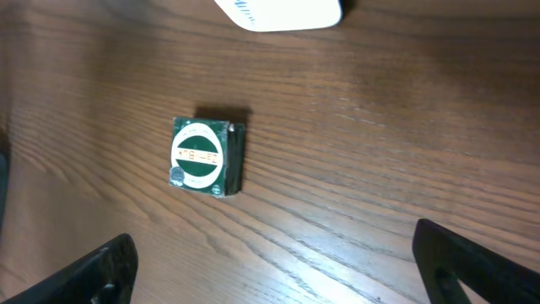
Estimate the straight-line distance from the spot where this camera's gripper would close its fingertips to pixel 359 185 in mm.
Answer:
121

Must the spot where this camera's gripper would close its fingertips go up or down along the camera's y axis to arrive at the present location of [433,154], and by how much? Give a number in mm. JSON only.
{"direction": "up", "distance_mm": 33}

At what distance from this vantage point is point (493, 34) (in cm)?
16.0

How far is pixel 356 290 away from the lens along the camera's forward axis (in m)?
0.20

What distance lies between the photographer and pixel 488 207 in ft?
0.53

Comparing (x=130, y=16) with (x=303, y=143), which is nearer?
(x=303, y=143)

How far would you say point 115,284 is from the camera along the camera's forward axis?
0.08 meters

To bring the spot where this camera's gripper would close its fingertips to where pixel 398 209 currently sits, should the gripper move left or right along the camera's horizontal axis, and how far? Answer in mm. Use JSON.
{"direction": "right", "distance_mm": 89}

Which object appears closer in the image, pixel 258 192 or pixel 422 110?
pixel 422 110

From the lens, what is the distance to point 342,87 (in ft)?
0.66

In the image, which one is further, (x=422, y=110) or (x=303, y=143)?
(x=303, y=143)

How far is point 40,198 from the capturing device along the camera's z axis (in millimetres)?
401

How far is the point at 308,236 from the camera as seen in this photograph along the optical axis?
21.4 centimetres

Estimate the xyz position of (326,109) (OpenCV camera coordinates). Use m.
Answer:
(0.044, -0.031, 0.207)

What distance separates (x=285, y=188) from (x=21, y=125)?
457 millimetres

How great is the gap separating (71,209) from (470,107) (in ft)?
1.47

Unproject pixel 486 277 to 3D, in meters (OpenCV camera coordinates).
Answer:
(0.051, 0.029, 0.063)

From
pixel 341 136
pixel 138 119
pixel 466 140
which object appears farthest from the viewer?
pixel 138 119

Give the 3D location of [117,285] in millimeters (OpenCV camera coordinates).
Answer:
(-46, 41, 83)

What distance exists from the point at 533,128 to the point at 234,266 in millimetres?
232

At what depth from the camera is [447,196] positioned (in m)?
0.17

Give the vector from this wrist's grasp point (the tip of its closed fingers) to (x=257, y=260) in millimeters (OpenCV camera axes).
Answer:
(-8, 59, 140)

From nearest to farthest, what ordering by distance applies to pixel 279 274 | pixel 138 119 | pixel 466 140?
pixel 466 140
pixel 279 274
pixel 138 119

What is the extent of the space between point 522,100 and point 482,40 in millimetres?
42

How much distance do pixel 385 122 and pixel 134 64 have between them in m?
0.27

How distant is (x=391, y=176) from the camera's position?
0.610 ft

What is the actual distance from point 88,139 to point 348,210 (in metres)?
0.33
